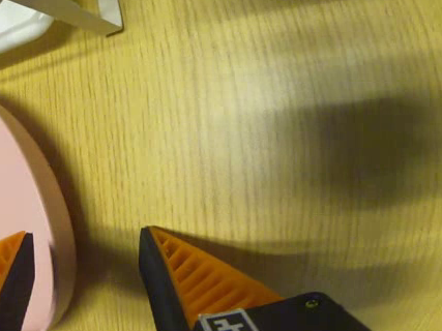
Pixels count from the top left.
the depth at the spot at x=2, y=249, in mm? 111
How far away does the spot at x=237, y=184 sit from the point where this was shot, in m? 0.151
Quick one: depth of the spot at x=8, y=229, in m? 0.172
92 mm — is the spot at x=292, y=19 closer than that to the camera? No.
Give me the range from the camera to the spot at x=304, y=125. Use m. 0.140
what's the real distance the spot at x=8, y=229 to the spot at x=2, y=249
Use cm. 7.3
